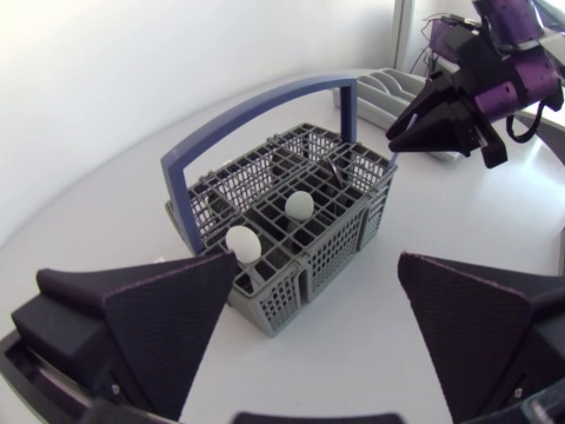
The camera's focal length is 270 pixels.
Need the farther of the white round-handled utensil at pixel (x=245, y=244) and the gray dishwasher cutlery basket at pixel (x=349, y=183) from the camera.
The gray dishwasher cutlery basket.
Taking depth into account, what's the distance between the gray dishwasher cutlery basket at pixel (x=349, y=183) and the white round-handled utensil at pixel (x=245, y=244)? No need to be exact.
About 13 cm.
